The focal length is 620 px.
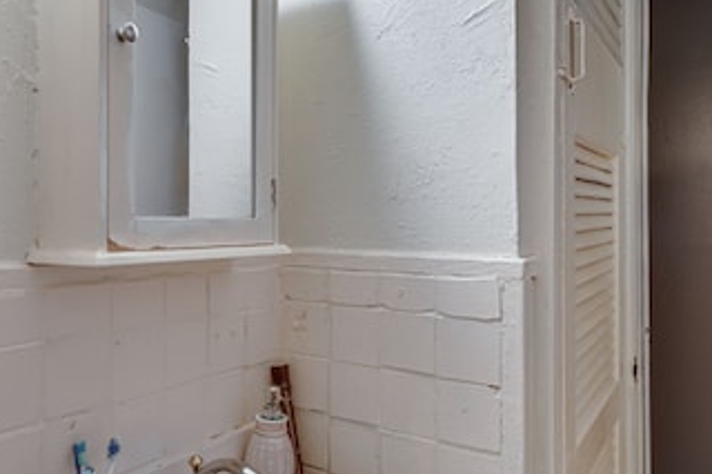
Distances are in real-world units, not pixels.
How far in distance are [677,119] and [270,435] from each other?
86.5 inches

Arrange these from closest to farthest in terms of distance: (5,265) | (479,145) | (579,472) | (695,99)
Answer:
(5,265) < (479,145) < (579,472) < (695,99)

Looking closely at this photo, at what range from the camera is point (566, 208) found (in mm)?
1198

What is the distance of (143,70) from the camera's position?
2.76 feet

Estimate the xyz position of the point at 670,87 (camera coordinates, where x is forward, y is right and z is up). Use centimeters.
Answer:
(262, 121, 59)

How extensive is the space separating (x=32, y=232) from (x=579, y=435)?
3.54 ft

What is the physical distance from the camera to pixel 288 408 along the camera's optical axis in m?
1.23

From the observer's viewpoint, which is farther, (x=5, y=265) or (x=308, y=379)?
(x=308, y=379)

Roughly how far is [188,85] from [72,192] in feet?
0.85

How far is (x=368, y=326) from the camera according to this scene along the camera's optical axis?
119 centimetres

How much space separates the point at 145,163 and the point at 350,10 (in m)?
0.57

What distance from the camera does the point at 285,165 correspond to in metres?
1.29

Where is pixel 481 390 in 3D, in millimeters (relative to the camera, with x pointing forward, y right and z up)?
(1092, 204, -260)

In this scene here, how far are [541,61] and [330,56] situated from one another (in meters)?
0.39

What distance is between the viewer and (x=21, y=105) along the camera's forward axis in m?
0.79

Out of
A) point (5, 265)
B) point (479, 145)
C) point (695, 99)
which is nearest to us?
point (5, 265)

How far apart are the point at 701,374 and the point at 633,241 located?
1108 millimetres

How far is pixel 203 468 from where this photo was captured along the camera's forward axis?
0.97 metres

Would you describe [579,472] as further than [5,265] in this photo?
Yes

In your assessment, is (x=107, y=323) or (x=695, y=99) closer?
(x=107, y=323)

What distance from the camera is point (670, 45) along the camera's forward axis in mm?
2620

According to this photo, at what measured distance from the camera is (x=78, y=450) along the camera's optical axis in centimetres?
84

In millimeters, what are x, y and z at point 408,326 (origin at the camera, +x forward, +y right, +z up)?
(1154, 87, -162)
